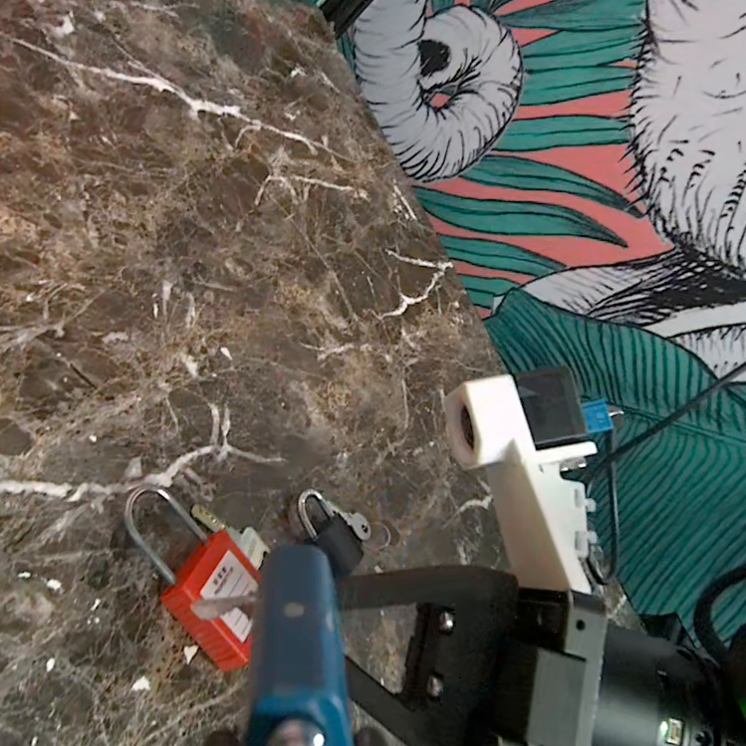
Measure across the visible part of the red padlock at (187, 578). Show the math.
Real size: about 4.0 cm
Endpoints: (161, 598), (235, 544)
Size in pixels = sqrt((235 - 161)^2 + (598 - 544)^2) = 92 px
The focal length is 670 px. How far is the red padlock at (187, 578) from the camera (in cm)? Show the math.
Depth = focal length * real size / size in pixels = 670 * 4.0 / 92 = 29.1 cm
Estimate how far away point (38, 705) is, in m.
0.25
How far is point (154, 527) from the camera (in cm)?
32.0
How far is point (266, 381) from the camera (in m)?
0.42
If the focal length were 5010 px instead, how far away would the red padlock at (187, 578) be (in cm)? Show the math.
Depth = focal length * real size / size in pixels = 5010 * 4.0 / 92 = 217.8 cm
